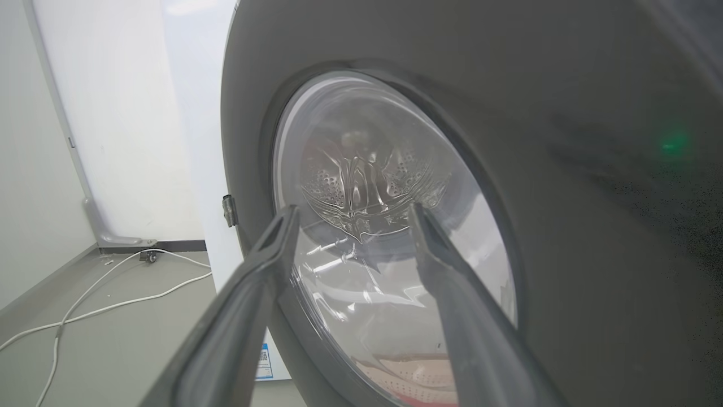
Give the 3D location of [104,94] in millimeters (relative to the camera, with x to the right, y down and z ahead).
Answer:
(-825, -319, 866)

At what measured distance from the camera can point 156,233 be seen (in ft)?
3.556

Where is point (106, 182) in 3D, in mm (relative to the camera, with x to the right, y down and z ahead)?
(-923, -39, 983)

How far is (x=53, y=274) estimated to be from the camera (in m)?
0.862

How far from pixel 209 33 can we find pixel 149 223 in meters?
1.000

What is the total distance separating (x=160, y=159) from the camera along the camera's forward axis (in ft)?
3.173

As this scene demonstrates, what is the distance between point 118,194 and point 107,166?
111 mm

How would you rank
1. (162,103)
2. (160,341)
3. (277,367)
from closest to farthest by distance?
(277,367), (160,341), (162,103)

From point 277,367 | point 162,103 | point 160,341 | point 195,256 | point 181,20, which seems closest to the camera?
point 181,20

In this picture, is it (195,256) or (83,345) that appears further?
(195,256)

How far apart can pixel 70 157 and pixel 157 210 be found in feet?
1.063

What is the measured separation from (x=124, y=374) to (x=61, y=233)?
23.24 inches

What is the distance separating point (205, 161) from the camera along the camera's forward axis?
1.346ft

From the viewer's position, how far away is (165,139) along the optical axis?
0.942 m

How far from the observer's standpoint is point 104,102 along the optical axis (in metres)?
0.876

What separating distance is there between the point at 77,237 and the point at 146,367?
62.7 cm

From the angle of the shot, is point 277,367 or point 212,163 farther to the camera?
point 277,367

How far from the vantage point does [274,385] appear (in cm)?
61.7

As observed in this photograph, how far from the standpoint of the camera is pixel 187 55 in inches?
14.10

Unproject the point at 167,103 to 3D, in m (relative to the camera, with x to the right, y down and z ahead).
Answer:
(-0.628, -0.291, 0.893)

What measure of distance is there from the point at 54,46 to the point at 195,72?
88.8 cm

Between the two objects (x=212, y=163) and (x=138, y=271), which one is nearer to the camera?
(x=212, y=163)

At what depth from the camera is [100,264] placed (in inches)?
40.58
